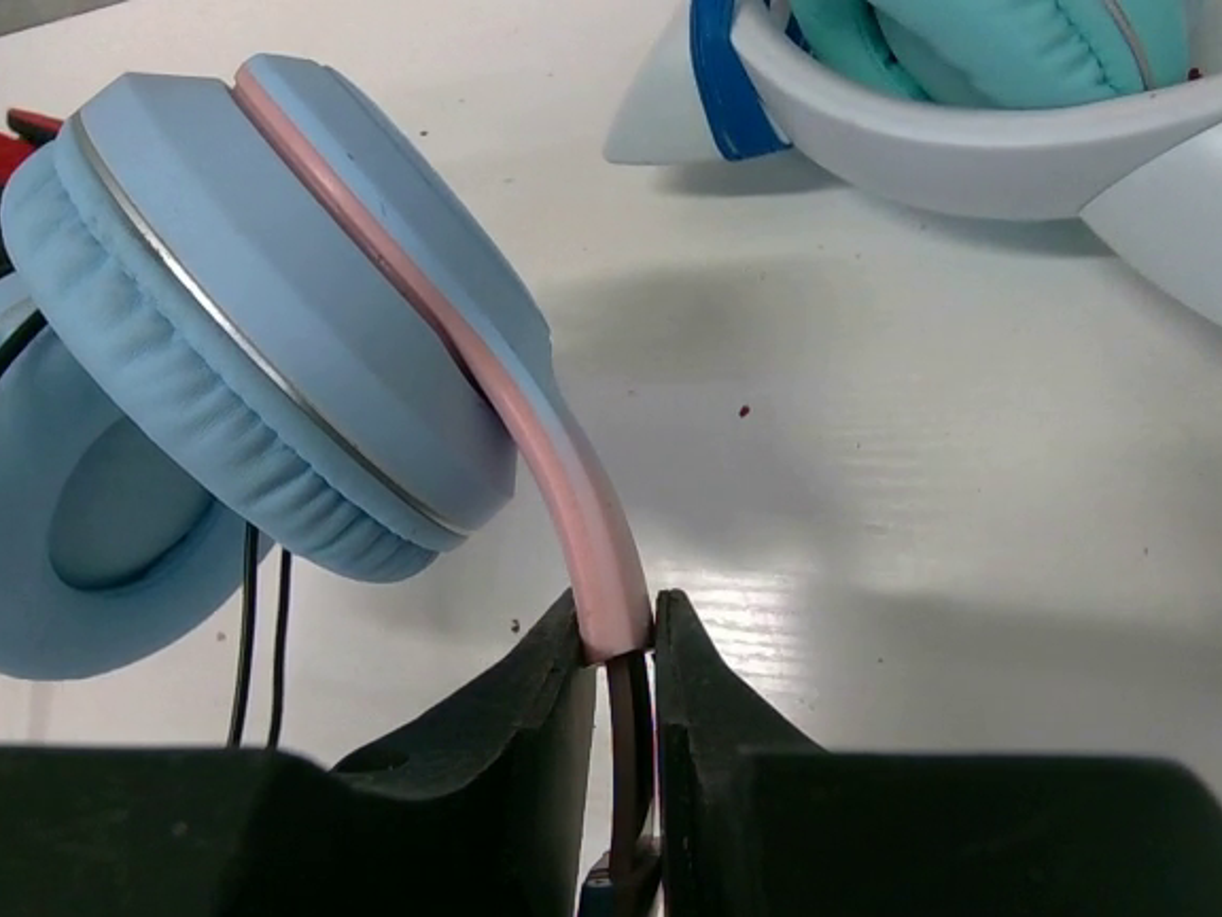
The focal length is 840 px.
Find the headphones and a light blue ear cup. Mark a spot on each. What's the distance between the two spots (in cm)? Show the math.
Headphones: at (957, 107), depth ≈ 16.3 cm
Light blue ear cup: at (1013, 54), depth ≈ 14.9 cm
Offset across the image ≈ 0.6 cm
Depth offset = 16.3 − 14.9 = 1.4 cm
Total distance = √(offset across the image² + depth offset²) = √(0.6² + 1.4²) = 1.5 cm
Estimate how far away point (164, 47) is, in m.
0.346
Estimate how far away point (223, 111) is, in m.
0.105
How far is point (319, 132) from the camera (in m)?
0.107
